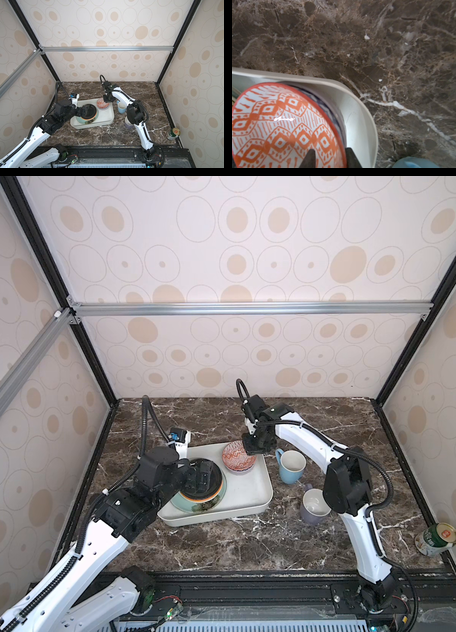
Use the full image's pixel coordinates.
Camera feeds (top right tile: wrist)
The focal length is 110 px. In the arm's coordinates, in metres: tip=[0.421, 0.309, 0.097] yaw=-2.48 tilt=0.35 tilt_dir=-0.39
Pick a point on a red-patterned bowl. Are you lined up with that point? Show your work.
Red-patterned bowl: pixel (282, 130)
Spot straight below the gripper: (338, 117)
Error right in the image ~ -0.061 m
Error up in the image ~ 0.001 m
Image right, in the arm's axes = (cos(yaw), sin(yaw)) = (cos(-2.48), sin(-2.48)) = (-0.789, -0.614)
Image up, in the arm's axes = (-sin(yaw), cos(yaw)) = (0.614, -0.789)
Move = error right * image right + error up * image up = -0.061 * (-0.789, -0.614) + 0.001 * (0.614, -0.789) = (0.049, 0.037) m
Target = tip + move = (0.421, 0.309) + (0.049, 0.037) = (0.470, 0.346) m
Length of the move = sqrt(0.049**2 + 0.037**2) = 0.061 m
Lined up (within 0.02 m)? 0.061 >= 0.02, so no
